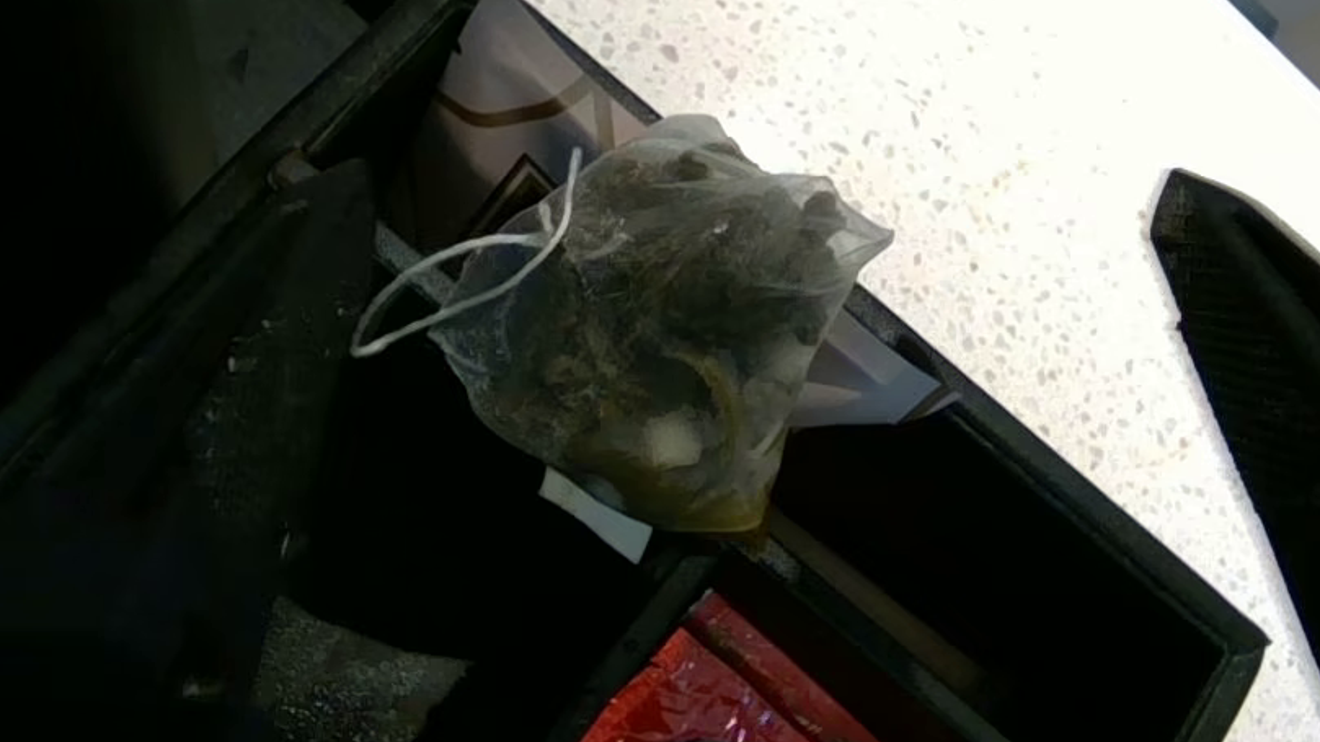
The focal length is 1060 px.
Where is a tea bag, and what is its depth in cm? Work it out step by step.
Location: (655, 323)
Edges: (568, 480), (737, 147)
Size in the image = √((737 − 568)² + (480 − 147)²) = 373 px
Physical size ≈ 4.7 cm
Distance from the camera = focal length × physical size ÷ size in the image = 1060 × 4.7 ÷ 373 = 13.4 cm
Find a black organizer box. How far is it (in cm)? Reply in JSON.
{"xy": [1213, 654], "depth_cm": 16.6}
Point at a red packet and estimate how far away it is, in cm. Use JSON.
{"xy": [694, 737], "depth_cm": 17.3}
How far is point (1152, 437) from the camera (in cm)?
29.4
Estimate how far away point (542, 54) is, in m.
0.15
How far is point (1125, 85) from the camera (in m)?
0.34
